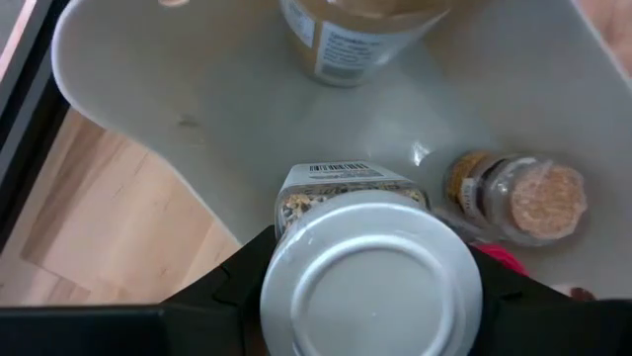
the tan jar at column 360, row 35 range from camera (inches) = 4
the small cork-topped spice jar at column 513, row 193 camera depth (inches) = 5
the round silver lid at column 370, row 282 or the spot at column 501, row 149 farther away = spot at column 501, row 149
3D distance between the tan jar at column 360, row 35 and the small cork-topped spice jar at column 513, row 193 (inches) = 3
the spot at column 154, row 272 camera distance (inches) = 7
the spot at column 265, row 34 depth (from camera) (inches) = 7
